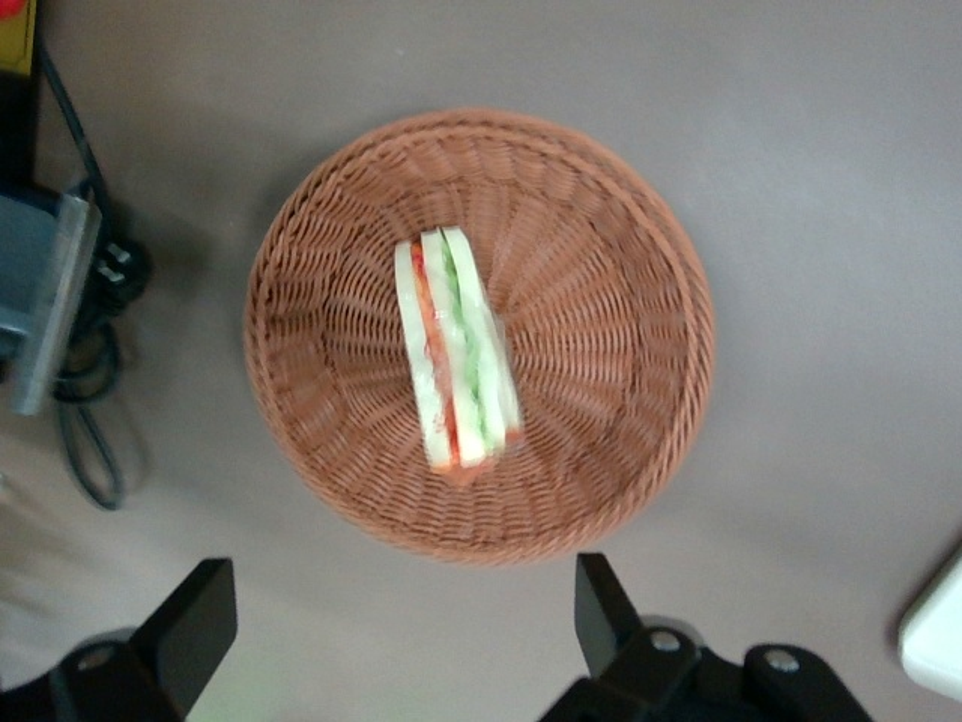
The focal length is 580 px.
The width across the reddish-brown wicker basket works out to 289 millimetres.
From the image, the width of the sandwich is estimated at 55 millimetres.
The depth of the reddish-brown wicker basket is 386 millimetres.
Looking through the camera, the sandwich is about 319 millimetres away.
